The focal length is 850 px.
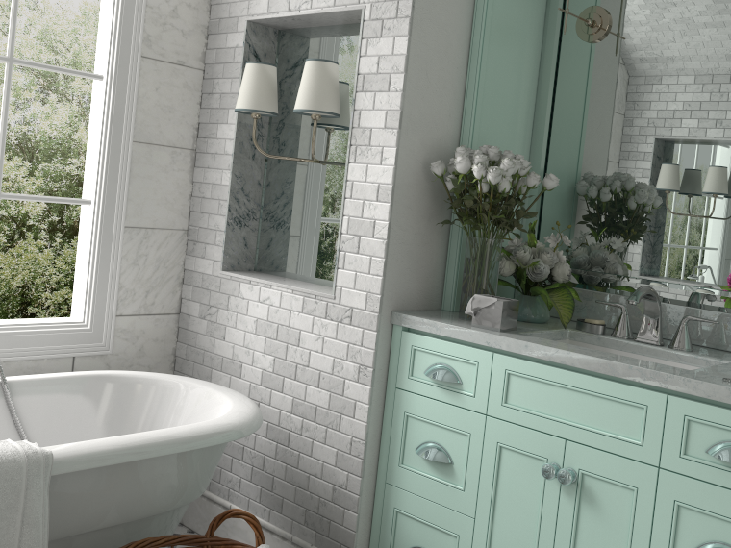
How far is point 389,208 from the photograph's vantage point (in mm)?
3060

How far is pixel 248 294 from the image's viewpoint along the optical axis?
11.8ft

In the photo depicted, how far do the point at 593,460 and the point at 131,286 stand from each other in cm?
210

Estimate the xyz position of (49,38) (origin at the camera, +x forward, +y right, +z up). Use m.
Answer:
(8.46, -3.17, 2.36)

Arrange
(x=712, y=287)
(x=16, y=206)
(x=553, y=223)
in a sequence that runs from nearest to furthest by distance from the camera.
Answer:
(x=712, y=287) → (x=553, y=223) → (x=16, y=206)

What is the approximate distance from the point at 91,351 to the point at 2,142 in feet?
3.08

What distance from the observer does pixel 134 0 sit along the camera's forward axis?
11.6 feet

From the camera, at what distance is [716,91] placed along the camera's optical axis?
10.00 feet

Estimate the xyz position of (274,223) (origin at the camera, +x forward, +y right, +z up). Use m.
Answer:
(3.76, -0.40, 0.22)

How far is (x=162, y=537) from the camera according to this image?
2584 millimetres

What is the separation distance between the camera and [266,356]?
3506 mm

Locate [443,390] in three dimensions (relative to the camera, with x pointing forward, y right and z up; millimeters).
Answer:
(2983, 272, -404)

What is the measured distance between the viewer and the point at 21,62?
3252 mm

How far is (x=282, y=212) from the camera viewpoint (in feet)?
12.2

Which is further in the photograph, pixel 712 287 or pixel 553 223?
pixel 553 223

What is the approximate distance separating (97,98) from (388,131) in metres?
1.31

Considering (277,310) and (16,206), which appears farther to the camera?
(16,206)

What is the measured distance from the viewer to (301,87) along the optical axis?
3220 mm

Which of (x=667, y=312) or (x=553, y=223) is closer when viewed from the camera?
(x=667, y=312)

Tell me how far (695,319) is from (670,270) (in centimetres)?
31

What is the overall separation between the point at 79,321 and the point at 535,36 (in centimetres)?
224

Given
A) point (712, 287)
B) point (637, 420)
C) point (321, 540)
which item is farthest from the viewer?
point (321, 540)

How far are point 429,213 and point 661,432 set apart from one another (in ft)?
3.90
